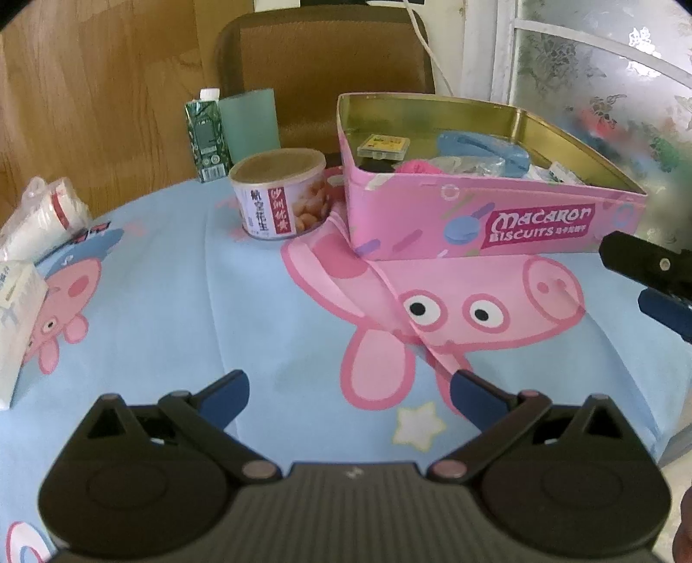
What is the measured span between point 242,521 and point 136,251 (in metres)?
0.301

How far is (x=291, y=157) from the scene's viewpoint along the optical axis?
0.844 ft

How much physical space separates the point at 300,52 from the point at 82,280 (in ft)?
1.339

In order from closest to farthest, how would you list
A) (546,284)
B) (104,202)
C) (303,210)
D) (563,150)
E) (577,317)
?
1. (577,317)
2. (546,284)
3. (303,210)
4. (563,150)
5. (104,202)

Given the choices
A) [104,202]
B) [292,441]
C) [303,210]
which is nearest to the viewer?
[292,441]

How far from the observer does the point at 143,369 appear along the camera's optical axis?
16.7 centimetres

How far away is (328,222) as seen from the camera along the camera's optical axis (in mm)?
256

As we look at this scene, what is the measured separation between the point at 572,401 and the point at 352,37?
521 mm

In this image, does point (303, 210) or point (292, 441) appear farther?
point (303, 210)

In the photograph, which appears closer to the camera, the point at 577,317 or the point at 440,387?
the point at 440,387

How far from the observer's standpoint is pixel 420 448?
0.457 feet

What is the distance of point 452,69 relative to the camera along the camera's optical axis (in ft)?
1.618

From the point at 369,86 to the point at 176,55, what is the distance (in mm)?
306

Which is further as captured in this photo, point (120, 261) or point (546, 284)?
point (120, 261)

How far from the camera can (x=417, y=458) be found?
0.136 metres

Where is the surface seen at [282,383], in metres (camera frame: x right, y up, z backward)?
(-0.039, -0.046, -0.165)

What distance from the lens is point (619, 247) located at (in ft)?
0.336

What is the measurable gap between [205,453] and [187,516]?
2.2 cm

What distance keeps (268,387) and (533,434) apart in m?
0.132

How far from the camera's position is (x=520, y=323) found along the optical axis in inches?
7.44

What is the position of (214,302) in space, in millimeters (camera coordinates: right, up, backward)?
(-97, -4, -207)

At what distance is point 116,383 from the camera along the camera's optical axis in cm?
15.9

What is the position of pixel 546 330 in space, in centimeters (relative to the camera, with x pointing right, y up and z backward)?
(12.5, -2.2, -18.3)
